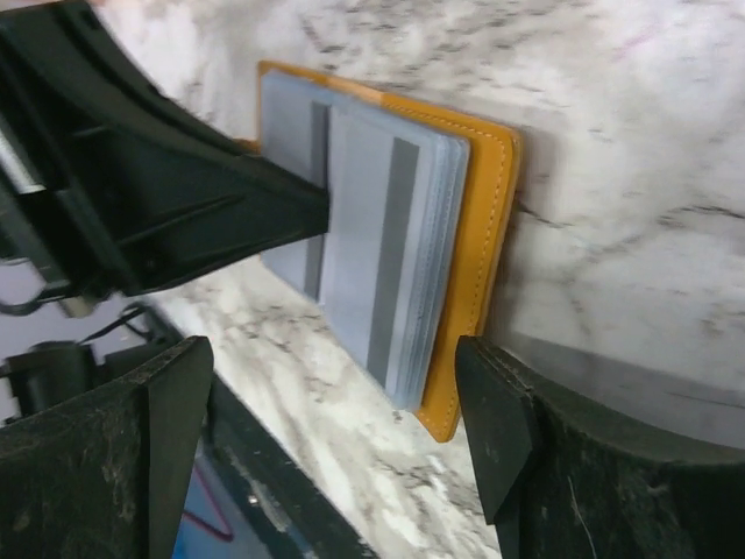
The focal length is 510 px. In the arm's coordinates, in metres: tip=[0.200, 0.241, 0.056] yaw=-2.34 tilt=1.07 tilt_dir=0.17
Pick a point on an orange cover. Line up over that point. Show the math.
Orange cover: pixel (496, 140)
Going straight down, the gripper lands at: (407, 323)
Offset right in the picture ≈ 0.024 m
Offset up in the picture ≈ 0.058 m
Picture right, in the arm's axes = (cos(yaw), sin(yaw)) = (cos(-2.34), sin(-2.34)) = (-0.696, -0.718)
Picture up, in the arm's axes = (-sin(yaw), cos(yaw)) = (0.718, -0.696)
Move = offset right * picture right + offset up * picture up = 0.024 * (-0.696, -0.718) + 0.058 * (0.718, -0.696) = (0.025, -0.058) m
New position = tip + move = (0.200, 0.241) + (0.025, -0.058) = (0.225, 0.183) m
Length of the move = sqrt(0.025^2 + (-0.058)^2) = 0.063 m
Already lined up (within 0.02 m)? 0.063 >= 0.02, so no
